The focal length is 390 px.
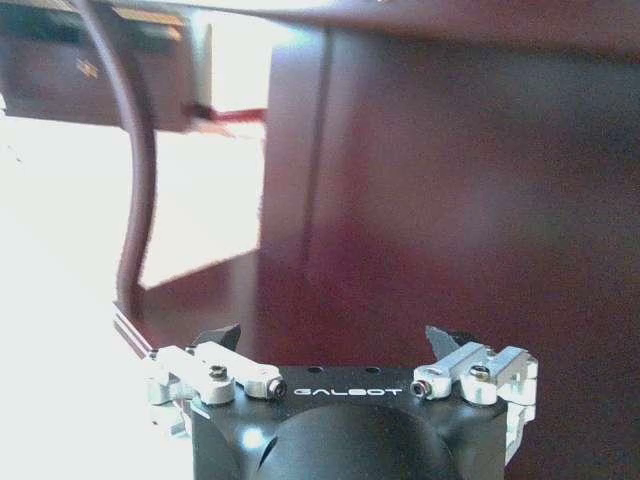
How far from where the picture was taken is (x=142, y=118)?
0.64 meters
